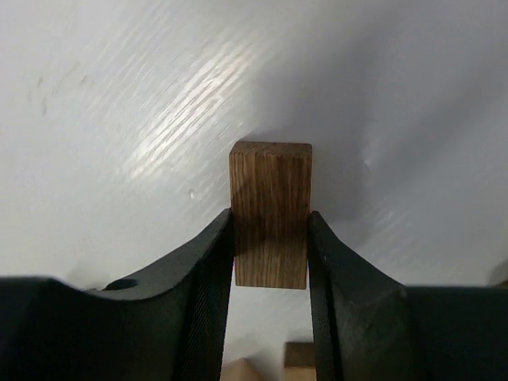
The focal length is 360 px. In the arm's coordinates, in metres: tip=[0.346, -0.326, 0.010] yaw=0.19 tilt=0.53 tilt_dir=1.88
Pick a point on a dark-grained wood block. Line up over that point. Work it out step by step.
Dark-grained wood block: at (271, 212)
Going straight down, the gripper lands at: (271, 215)
Gap right in the picture ≈ 0.002 m
Gap up in the picture ≈ 0.009 m
Picture right, in the arm's axes = (cos(yaw), sin(yaw)) = (cos(0.19), sin(0.19)) = (0.982, 0.189)
Picture up, in the arm's axes = (-sin(yaw), cos(yaw)) = (-0.189, 0.982)
Move = gap right * picture right + gap up * picture up = 0.002 * (0.982, 0.189) + 0.009 * (-0.189, 0.982) = (0.000, 0.009) m
Goal = tip + move = (0.346, -0.326) + (0.000, 0.009) = (0.346, -0.317) m
Distance to move = sqrt(0.000^2 + 0.009^2) = 0.009 m
Lined up before the move (within 0.02 m)? 0.009 < 0.02, so yes
